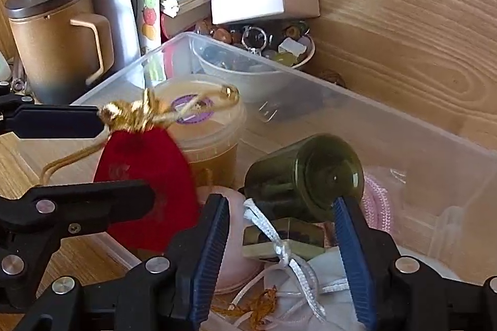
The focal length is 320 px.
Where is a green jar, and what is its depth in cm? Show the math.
Pixel: (300, 180)
Edge pixels: (289, 146), (320, 221)
Apparent span = sqrt((320 - 289)^2 + (221 - 146)^2) = 81 px
Physical span ≈ 3.7 cm
Distance from the camera = focal length * physical span / apparent span = 320 * 3.7 / 81 = 14.6 cm
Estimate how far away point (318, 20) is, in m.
0.300
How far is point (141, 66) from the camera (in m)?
0.211
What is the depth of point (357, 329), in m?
0.082
